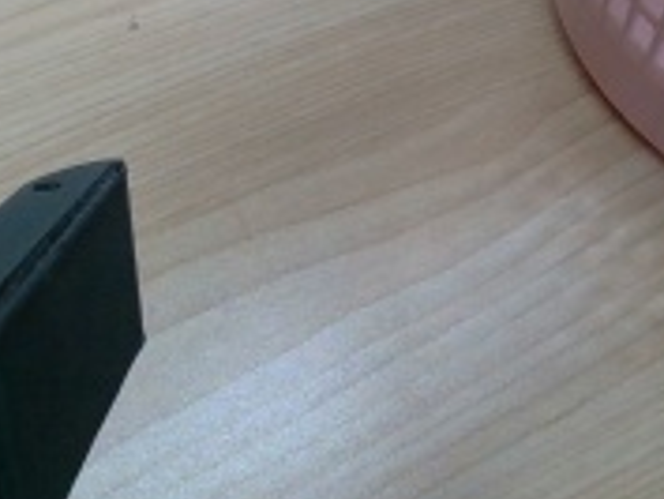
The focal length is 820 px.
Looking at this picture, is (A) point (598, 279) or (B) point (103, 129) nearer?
(A) point (598, 279)

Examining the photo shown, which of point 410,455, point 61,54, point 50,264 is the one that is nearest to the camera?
point 50,264

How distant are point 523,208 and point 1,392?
0.16 meters

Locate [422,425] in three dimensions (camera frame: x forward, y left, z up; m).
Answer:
(0.184, -0.021, -0.040)

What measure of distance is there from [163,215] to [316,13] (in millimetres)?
79

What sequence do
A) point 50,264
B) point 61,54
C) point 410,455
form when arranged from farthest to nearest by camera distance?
point 61,54
point 410,455
point 50,264

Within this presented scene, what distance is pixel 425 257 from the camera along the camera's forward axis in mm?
203

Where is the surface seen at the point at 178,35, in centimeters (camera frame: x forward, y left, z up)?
(23.7, 4.4, 6.2)

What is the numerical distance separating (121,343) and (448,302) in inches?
4.14

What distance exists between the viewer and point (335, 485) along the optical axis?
0.18 m

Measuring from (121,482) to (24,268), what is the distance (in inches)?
4.30

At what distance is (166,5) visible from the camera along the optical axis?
24.2cm

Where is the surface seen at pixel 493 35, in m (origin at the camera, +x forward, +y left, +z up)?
(0.236, -0.048, 0.063)

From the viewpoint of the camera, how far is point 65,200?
9.6 cm

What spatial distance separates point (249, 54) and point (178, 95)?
0.02m

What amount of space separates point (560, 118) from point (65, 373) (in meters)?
0.17

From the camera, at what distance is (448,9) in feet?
0.79

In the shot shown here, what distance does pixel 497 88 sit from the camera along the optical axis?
0.746ft

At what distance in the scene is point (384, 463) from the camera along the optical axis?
7.10 inches

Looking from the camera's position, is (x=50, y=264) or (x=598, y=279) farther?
(x=598, y=279)

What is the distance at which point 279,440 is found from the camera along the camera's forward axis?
7.22 inches

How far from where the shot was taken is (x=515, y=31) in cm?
23.7

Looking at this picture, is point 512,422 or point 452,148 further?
point 452,148
